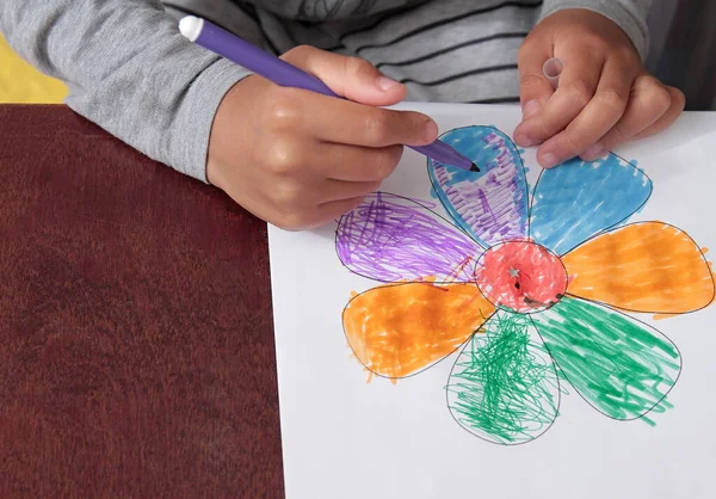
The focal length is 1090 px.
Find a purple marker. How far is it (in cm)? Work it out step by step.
Pixel: (289, 75)
Edges: (179, 23), (477, 171)
Size in the image = √((477 - 179)² + (171 - 23)²) = 333 px
Real size ≈ 13.2 cm
Distance from the camera = focal length × real size / size in the image = 1090 × 13.2 / 333 = 43.2 cm
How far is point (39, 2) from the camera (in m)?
0.544
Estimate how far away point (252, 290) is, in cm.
48.4
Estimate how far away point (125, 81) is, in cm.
52.5
